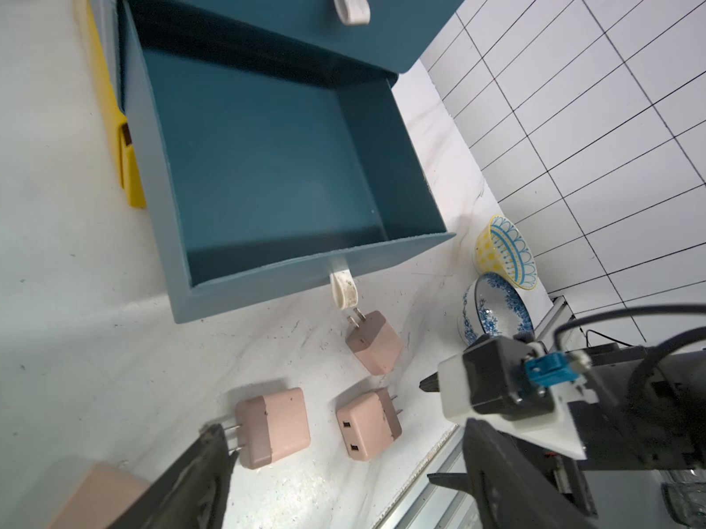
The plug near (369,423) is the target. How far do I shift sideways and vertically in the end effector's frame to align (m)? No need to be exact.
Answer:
The in-plane displacement from the gripper axis to the plug near (369,423) amounts to 0.03m to the right and 0.14m down.
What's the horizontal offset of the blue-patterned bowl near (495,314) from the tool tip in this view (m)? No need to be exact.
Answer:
Roughly 0.23m to the right for the blue-patterned bowl near (495,314).
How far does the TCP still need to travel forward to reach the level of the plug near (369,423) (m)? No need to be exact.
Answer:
0.11m ahead.
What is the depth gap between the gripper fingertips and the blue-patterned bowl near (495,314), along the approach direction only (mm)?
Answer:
293mm forward.
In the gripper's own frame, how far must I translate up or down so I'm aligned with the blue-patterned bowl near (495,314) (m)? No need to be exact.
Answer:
The gripper's vertical error to the blue-patterned bowl near (495,314), expressed in its own frame, is 0.17m down.
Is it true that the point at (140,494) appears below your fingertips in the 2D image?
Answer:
Yes.
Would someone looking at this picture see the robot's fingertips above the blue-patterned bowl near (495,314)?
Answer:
No.
